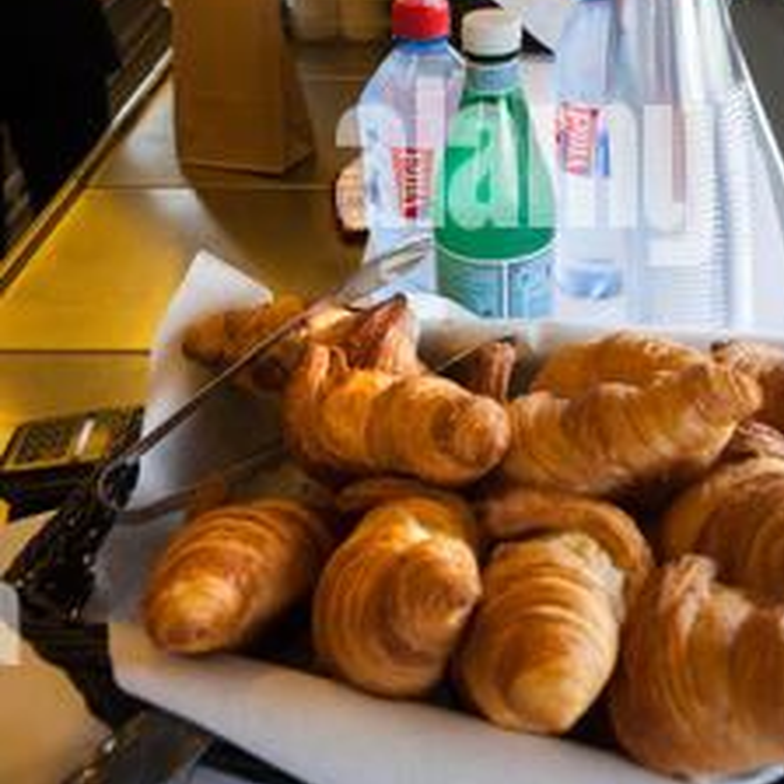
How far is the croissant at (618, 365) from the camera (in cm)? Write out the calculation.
Opposite edges: (530, 385), (706, 355)
Actual size ~ 10.2 cm
Apparent size = sqrt((706 - 530)**2 + (385 - 355)**2) = 179 px
Focal length ~ 1260 px
Distance from the camera = focal length * actual size / apparent size = 1260 * 10.2 / 179 = 71.8 cm
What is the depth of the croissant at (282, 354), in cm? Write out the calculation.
Opposite edges: (187, 359), (409, 319)
Actual size ~ 13.7 cm
Apparent size = sqrt((409 - 187)**2 + (359 - 319)**2) = 226 px
Distance from the camera = focal length * actual size / apparent size = 1260 * 13.7 / 226 = 76.4 cm
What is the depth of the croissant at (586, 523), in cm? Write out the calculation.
Opposite edges: (483, 498), (650, 569)
Actual size ~ 8.8 cm
Apparent size = sqrt((650 - 483)**2 + (569 - 498)**2) = 181 px
Distance from the camera = focal length * actual size / apparent size = 1260 * 8.8 / 181 = 61.3 cm
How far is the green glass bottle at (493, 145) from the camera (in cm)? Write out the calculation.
Opposite edges: (496, 8), (488, 318)
Actual size ~ 24.4 cm
Apparent size = sqrt((496 - 488)**2 + (318 - 8)**2) = 310 px
Distance from the camera = focal length * actual size / apparent size = 1260 * 24.4 / 310 = 99.2 cm
